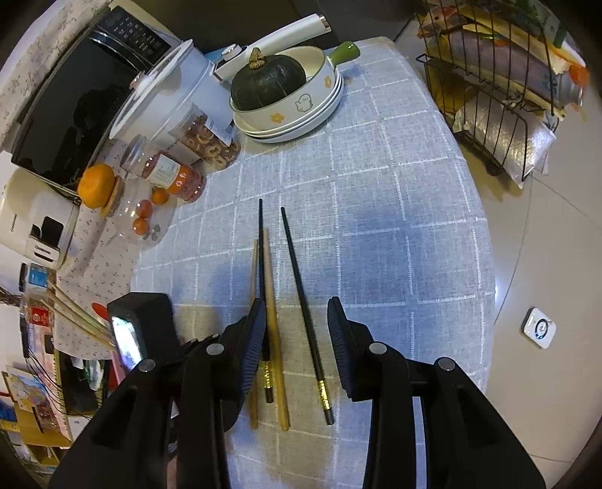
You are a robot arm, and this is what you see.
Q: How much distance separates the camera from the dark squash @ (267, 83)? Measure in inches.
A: 8.6 inches
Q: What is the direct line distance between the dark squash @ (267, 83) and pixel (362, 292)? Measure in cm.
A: 25.3 centimetres
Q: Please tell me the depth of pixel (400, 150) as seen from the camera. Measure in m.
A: 0.224 metres
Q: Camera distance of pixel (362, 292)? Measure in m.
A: 0.211 metres
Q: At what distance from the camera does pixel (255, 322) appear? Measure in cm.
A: 9.6 centimetres
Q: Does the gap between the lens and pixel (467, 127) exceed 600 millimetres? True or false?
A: False
